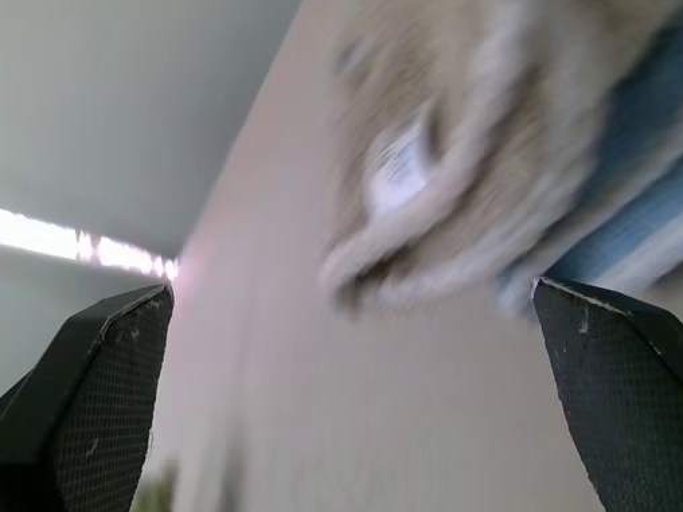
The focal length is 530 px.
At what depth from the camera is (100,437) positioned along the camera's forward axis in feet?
0.217

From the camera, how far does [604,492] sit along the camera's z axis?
84 millimetres

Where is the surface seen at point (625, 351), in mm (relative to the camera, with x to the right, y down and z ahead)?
(40, 13, 77)

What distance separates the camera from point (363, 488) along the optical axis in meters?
0.275

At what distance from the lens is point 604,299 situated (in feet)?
0.279

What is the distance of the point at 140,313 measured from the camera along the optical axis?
84mm

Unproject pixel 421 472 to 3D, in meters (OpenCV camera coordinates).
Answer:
(0.036, 0.097, 0.241)

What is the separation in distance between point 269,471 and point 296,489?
5.0 centimetres

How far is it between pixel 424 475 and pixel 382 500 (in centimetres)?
3.4

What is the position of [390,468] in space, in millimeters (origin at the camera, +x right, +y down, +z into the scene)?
(24, 103, 261)

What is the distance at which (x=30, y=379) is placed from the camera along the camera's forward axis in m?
0.062

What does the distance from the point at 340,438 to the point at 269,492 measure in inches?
3.93

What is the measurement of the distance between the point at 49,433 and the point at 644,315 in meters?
0.079

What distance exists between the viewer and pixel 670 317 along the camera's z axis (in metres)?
0.078

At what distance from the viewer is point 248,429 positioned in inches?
17.20

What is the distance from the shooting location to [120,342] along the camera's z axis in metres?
0.074

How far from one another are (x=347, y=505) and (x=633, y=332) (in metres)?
0.243
